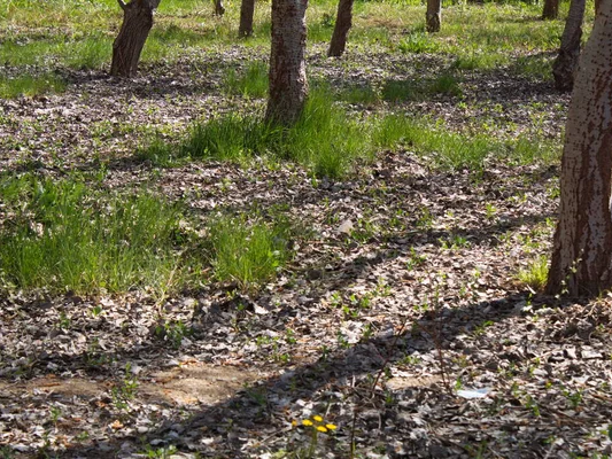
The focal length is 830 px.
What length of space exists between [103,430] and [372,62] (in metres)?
12.9

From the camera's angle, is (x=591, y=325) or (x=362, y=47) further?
(x=362, y=47)

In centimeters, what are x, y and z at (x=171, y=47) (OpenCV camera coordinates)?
(-274, -371, 1697)

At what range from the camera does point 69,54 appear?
15.0 meters

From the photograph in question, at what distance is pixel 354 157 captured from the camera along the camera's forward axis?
8.93 meters

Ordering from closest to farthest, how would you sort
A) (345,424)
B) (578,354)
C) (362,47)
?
(345,424) → (578,354) → (362,47)

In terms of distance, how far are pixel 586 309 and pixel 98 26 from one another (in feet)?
56.9

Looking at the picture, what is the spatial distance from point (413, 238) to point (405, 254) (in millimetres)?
408

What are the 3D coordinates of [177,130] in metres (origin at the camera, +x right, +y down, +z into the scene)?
(-1.54, -1.19, 10.00)

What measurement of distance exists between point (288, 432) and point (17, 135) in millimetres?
6417

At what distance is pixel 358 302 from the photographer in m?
5.99

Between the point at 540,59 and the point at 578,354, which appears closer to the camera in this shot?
the point at 578,354

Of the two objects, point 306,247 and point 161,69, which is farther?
point 161,69

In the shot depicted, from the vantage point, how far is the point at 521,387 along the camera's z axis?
4.66 meters

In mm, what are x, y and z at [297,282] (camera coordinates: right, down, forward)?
(-62, 409, 6372)

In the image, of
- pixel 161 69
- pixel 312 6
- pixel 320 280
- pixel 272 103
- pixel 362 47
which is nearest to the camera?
pixel 320 280

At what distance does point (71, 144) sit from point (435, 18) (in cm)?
1447

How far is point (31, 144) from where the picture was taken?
9.13 m

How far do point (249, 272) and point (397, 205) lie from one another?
2319 mm

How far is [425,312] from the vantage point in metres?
5.77

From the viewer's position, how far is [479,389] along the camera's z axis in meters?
4.63

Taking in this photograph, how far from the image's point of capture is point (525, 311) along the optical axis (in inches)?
223

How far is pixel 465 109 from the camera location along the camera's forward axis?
12.2 metres
